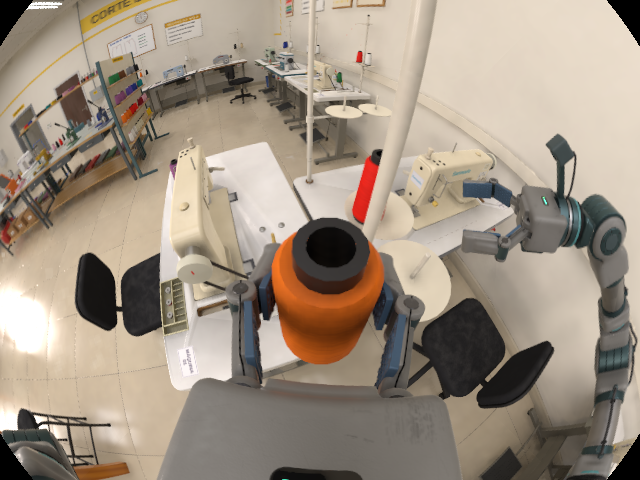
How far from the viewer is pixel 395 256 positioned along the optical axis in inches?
12.88

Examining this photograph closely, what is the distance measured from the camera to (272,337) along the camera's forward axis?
54.2 centimetres

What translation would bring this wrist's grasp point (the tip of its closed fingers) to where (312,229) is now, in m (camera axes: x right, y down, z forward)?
(-0.007, -0.026, -0.042)

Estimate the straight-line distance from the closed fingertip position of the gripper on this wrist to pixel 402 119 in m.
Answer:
0.14

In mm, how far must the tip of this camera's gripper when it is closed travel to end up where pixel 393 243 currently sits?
236

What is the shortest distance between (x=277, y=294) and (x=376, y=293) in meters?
0.04

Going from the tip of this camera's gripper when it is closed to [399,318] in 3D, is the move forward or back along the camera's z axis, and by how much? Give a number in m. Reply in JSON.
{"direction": "back", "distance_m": 0.045}

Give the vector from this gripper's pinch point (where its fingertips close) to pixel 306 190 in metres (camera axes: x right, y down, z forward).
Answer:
(-0.058, -0.219, 0.752)

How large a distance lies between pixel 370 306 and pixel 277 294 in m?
0.04

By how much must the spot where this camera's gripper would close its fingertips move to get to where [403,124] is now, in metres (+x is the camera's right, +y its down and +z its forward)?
(0.067, -0.120, 0.031)

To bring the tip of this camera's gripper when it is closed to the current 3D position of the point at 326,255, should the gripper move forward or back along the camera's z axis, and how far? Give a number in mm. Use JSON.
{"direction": "back", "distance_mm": 20}

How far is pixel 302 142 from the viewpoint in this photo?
258.4 centimetres

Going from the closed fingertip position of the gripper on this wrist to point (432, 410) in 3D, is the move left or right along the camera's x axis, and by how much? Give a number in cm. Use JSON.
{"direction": "right", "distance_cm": 2.5}

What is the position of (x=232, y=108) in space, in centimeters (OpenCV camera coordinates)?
(-161.0, -242.0, 344.4)

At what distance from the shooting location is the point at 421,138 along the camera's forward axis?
1517mm

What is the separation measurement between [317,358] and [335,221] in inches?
3.91

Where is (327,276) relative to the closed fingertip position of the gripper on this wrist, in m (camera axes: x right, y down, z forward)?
(-0.002, -0.008, -0.055)

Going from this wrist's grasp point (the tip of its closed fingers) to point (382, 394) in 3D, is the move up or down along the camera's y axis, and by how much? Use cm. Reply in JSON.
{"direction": "down", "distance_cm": 2.8}

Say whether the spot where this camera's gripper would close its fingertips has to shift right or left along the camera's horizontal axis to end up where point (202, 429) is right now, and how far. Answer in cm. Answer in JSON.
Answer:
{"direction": "left", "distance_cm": 3.1}

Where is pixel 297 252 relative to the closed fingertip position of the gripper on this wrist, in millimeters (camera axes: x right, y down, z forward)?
(-13, -17, -49)
